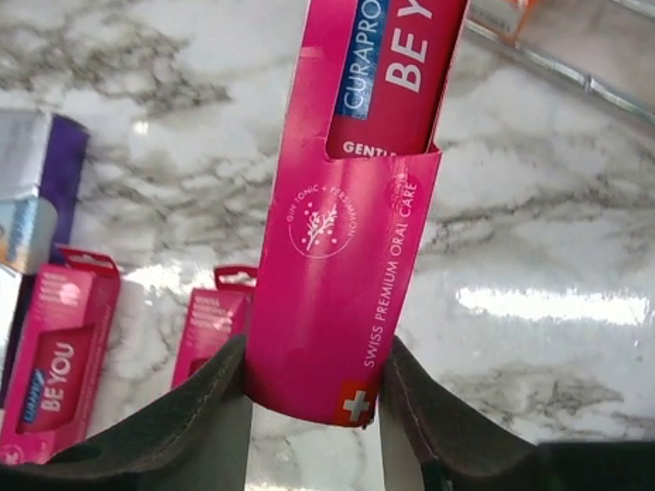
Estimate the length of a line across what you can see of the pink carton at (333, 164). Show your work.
Physical span ≈ 3.5 cm
Edges: (279, 154), (434, 185)
Span in pixels = √((434 - 279)² + (185 - 154)²) = 158 px
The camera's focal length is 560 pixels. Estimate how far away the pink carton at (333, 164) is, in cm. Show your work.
Depth = focal length · physical span / span in pixels = 560 · 3.5 / 158 = 12.4 cm
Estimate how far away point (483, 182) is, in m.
0.346
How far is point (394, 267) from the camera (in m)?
0.125
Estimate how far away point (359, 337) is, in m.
0.126
